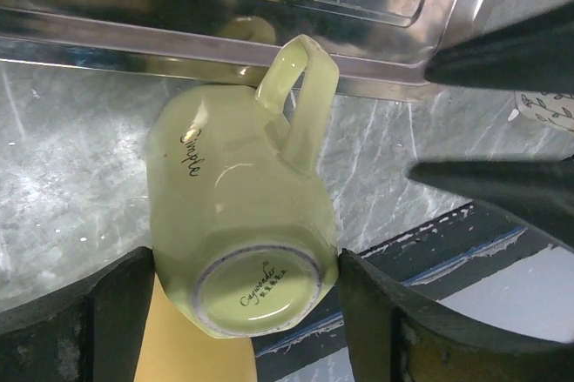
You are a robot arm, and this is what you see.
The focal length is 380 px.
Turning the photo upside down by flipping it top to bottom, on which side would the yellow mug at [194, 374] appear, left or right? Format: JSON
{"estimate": "left"}
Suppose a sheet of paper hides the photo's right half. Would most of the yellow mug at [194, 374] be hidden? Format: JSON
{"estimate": "no"}
